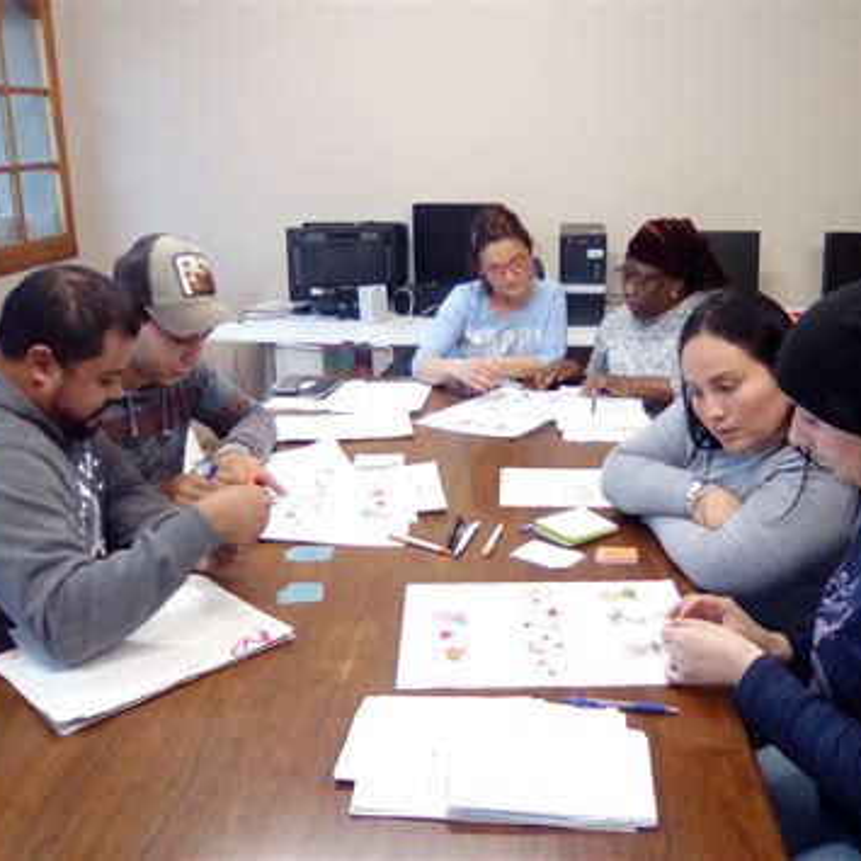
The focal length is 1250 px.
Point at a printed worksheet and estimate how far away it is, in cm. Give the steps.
Position in the image: (534, 634)
Edges: (401, 641), (660, 629)
Span in the image = sqrt((660 - 401)^2 + (641 - 629)^2) = 259 px
True span ≈ 34.6 cm
Distance from the camera = focal length * true span / span in the image = 1250 * 34.6 / 259 = 167.0 cm
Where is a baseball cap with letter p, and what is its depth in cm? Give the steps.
Position in the image: (173, 284)
Edges: (129, 248), (219, 323)
Span in the image = sqrt((219 - 129)^2 + (323 - 248)^2) = 117 px
True span ≈ 19.8 cm
Distance from the camera = focal length * true span / span in the image = 1250 * 19.8 / 117 = 211.5 cm
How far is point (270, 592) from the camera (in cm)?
179.3
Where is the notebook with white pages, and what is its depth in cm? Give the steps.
Position in the image: (498, 762)
Edges: (343, 750), (651, 774)
Span in the image = sqrt((651 - 343)^2 + (774 - 750)^2) = 309 px
True span ≈ 34.8 cm
Distance from the camera = focal length * true span / span in the image = 1250 * 34.8 / 309 = 140.8 cm
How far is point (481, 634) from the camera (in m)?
1.658
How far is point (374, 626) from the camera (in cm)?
169.1
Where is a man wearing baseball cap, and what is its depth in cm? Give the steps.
Position in the image: (183, 377)
Edges: (151, 236), (207, 491)
Span in the image = sqrt((207 - 151)^2 + (491 - 236)^2) = 261 px
True span ≈ 46.9 cm
Distance from the camera = focal length * true span / span in the image = 1250 * 46.9 / 261 = 224.6 cm
